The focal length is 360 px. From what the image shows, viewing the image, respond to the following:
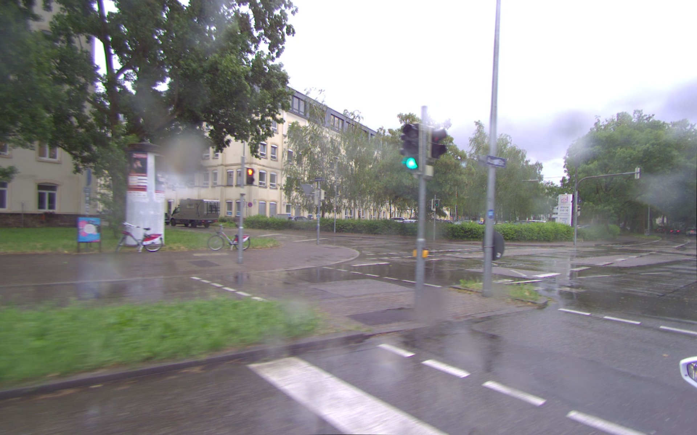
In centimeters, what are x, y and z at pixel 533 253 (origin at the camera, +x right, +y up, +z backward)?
(1484, -264, -2906)

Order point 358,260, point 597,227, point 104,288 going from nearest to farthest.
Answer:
point 358,260 → point 104,288 → point 597,227

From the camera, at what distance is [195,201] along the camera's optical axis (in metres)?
40.1

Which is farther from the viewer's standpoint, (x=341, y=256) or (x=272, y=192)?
(x=272, y=192)

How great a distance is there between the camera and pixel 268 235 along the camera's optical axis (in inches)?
760

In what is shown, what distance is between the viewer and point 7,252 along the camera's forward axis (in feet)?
38.0

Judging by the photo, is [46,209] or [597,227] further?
[597,227]

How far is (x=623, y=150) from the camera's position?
126 ft

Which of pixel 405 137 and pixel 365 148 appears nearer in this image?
pixel 405 137

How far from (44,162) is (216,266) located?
25744 millimetres

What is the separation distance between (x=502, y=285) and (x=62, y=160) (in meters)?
33.4

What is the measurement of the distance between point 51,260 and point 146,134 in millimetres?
16252

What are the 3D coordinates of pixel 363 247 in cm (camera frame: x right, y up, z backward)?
(120, -246, -3400)

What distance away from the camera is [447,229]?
29832 mm

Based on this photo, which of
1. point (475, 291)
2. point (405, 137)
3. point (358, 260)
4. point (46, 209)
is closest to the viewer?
point (405, 137)

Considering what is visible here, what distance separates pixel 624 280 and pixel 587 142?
129 ft

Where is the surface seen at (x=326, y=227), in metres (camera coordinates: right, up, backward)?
(-2.46, -0.71, -36.06)

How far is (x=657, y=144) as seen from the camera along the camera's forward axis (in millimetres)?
38449

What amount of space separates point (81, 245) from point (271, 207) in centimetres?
3614

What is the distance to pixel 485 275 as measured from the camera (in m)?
7.38

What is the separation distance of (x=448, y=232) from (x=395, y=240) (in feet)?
16.2

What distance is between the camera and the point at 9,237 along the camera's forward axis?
1527 centimetres

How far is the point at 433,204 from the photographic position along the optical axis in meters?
28.8
